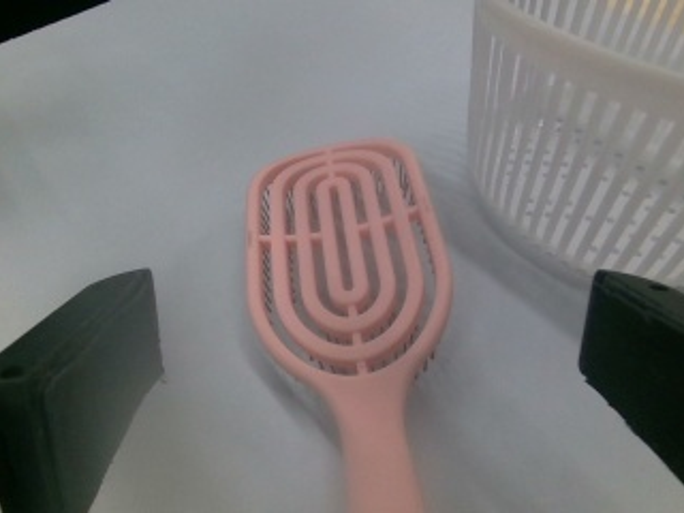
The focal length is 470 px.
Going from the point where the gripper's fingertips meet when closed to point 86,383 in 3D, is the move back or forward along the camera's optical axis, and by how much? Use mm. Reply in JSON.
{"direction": "back", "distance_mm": 55}

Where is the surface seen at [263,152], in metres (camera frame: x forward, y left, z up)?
(0.257, 0.043, 0.058)

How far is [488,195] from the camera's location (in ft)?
0.68

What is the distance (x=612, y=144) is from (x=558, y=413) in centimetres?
9.0

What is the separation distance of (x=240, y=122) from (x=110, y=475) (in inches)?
7.66

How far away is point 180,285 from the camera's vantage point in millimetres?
211

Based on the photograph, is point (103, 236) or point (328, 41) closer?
point (103, 236)

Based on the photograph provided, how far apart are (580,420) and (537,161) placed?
90 millimetres

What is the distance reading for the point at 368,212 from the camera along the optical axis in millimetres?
181

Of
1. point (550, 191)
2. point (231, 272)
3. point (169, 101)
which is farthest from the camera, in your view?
point (169, 101)

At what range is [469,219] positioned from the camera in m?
0.21

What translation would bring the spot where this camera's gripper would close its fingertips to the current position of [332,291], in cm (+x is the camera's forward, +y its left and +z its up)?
(4.9, 0.9, -0.6)

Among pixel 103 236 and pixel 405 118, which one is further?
pixel 405 118

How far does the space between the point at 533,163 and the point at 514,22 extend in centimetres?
4.8

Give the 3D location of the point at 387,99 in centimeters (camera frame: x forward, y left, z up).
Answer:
(27.1, -2.7, 9.2)

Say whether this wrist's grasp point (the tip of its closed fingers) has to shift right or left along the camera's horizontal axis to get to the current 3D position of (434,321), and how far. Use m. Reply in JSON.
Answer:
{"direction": "right", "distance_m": 0.026}

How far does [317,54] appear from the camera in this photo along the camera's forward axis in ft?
1.01

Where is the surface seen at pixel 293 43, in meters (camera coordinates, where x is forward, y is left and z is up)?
(0.318, 0.033, 0.147)

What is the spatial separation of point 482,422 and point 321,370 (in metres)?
0.06

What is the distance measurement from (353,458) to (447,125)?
0.595 feet

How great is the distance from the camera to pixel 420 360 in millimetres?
152

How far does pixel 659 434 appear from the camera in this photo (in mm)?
77

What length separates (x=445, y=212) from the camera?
0.714ft

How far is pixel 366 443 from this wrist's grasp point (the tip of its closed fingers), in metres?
0.06

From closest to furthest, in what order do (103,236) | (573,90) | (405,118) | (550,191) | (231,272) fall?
(573,90) → (550,191) → (231,272) → (103,236) → (405,118)

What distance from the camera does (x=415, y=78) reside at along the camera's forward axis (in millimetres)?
279

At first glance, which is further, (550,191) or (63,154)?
(63,154)
